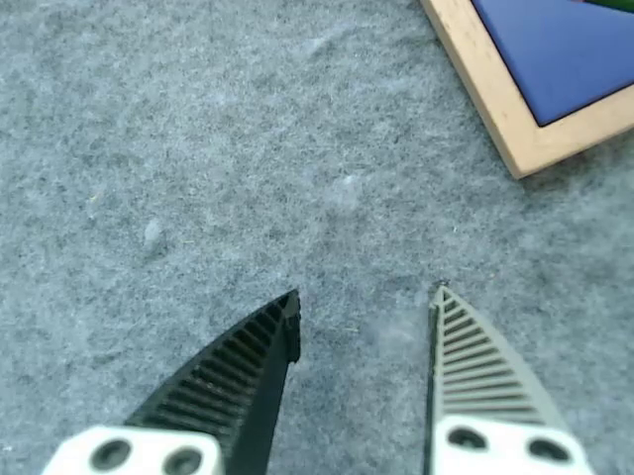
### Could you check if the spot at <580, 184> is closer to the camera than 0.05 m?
no

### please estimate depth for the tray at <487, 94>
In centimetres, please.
Estimated at 12.3 cm.

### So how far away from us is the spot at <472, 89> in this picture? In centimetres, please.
Close to 12.7 cm.

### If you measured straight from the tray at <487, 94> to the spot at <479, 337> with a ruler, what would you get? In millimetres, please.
Roughly 67 mm in a straight line.

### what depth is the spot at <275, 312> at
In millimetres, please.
Its depth is about 121 mm.

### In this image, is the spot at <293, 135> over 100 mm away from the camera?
yes

